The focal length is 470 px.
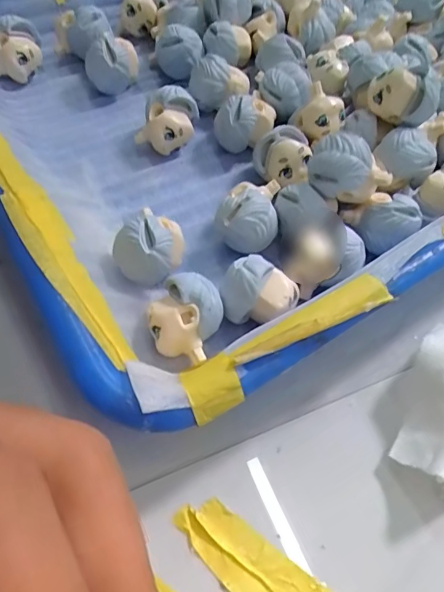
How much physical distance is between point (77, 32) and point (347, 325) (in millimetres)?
195

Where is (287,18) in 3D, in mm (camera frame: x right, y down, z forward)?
(34, -145, 246)

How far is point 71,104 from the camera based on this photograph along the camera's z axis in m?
0.23

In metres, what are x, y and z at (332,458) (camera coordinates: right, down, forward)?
(0.036, 0.053, 0.153)

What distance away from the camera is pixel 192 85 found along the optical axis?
22.2 cm

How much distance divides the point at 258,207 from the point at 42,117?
0.12m

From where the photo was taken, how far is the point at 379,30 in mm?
238

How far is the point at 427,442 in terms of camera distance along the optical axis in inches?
5.68

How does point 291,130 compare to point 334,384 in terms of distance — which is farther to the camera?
point 291,130

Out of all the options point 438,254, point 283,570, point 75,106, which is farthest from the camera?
point 75,106

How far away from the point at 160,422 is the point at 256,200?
8.9 cm

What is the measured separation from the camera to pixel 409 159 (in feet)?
0.62

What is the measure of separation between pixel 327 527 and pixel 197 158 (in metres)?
0.16

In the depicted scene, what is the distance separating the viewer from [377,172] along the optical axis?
17.4 cm

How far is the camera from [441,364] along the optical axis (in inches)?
5.88

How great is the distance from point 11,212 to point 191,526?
0.382 feet

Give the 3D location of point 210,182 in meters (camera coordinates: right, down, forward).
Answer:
(-0.005, -0.050, 0.207)

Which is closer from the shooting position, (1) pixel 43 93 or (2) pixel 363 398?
(2) pixel 363 398

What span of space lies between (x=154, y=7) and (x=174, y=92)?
0.258 ft

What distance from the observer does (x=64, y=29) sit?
9.41 inches

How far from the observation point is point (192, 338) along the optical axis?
15.1cm

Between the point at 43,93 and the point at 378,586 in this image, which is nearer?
the point at 378,586

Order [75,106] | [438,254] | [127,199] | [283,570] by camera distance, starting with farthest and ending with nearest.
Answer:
[75,106] > [127,199] > [438,254] > [283,570]
